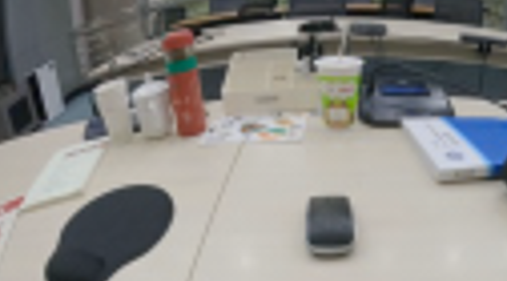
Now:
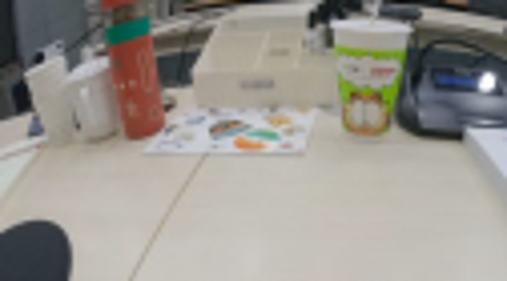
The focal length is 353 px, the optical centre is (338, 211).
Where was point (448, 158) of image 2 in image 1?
[391, 137]
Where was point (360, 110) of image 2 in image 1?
[334, 112]
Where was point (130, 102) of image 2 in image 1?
[186, 112]
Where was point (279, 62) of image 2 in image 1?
[280, 84]
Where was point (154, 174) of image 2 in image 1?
[212, 155]
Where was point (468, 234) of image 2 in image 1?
[396, 173]
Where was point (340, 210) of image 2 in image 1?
[326, 166]
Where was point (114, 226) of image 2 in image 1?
[196, 182]
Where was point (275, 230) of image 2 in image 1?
[293, 176]
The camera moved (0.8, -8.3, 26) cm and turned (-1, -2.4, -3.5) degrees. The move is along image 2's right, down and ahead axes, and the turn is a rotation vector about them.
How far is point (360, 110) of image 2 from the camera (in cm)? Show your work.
In image 1: (334, 112)
Lens distortion: small
Corrected for the turn = (334, 112) rotated by (1, 2.4, 3.5) degrees = (355, 106)
Shift in x = 355 - 360 = -5 px, too small to triangulate
Depth by eye ≈ 38.0 cm
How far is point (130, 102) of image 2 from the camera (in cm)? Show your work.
In image 1: (186, 112)
Lens distortion: too large to triangulate
Depth by eye ≈ 39.1 cm
